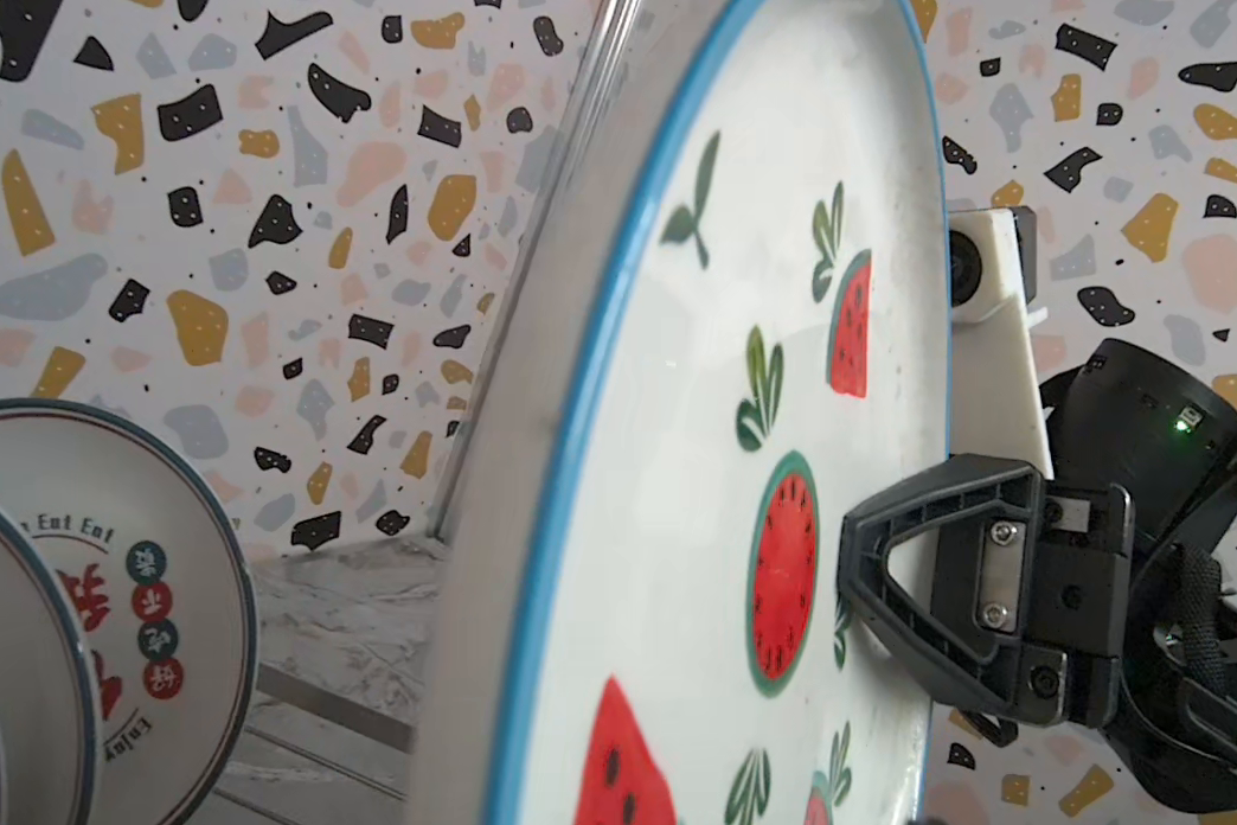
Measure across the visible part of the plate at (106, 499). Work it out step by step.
Physical size ≈ 17.8 cm
Edge pixels: (29, 400), (197, 804)
Apparent size = √((197 - 29)² + (804 - 400)²) = 438 px
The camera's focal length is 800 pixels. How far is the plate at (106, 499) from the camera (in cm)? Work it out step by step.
Depth = focal length × physical size / apparent size = 800 × 17.8 / 438 = 32.5 cm
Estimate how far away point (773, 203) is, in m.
0.126
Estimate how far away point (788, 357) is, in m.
0.141
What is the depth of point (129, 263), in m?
0.541
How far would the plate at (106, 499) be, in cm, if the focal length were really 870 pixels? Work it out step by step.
Depth = focal length × physical size / apparent size = 870 × 17.8 / 438 = 35.4 cm
